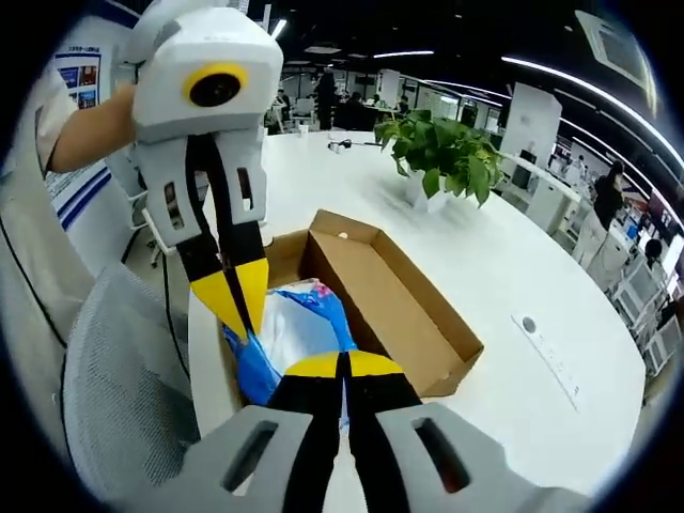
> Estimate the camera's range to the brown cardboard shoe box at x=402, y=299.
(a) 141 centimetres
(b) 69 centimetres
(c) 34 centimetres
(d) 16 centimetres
c
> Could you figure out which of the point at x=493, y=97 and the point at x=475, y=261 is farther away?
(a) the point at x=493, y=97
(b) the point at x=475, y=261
a
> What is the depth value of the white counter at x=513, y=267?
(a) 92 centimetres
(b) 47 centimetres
b
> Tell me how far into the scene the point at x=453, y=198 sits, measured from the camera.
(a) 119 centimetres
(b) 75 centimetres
b
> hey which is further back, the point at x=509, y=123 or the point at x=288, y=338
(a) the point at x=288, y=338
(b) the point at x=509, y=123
b
